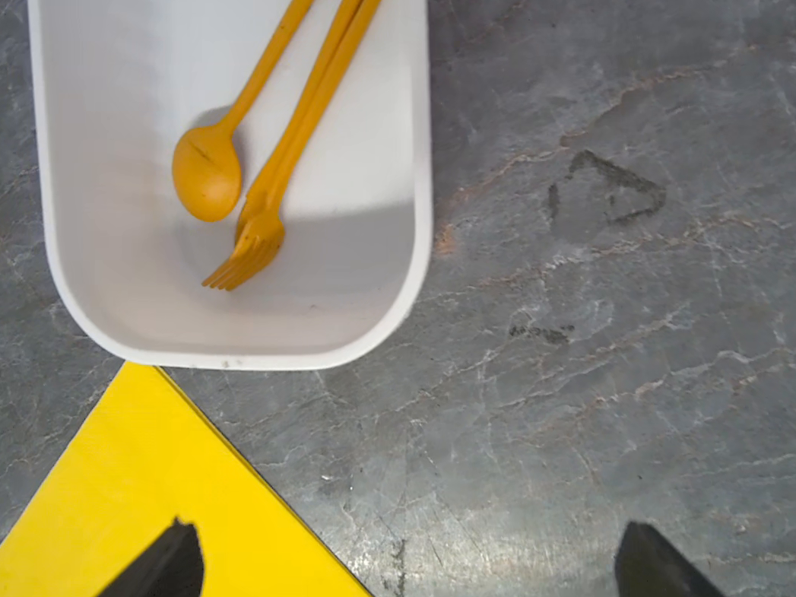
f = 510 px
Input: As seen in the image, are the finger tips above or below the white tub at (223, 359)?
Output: below
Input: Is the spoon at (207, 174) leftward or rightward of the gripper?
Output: left
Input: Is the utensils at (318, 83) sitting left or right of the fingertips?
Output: left
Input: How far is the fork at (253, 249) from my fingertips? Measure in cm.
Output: 17.7
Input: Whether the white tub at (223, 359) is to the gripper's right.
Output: no
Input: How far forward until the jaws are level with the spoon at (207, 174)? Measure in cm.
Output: 18.1
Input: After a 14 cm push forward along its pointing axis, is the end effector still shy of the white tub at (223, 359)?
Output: no
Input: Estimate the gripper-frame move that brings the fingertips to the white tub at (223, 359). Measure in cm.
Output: left: 6.9; down: 3.3; forward: 10.0
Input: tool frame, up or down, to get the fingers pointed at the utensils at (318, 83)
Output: up
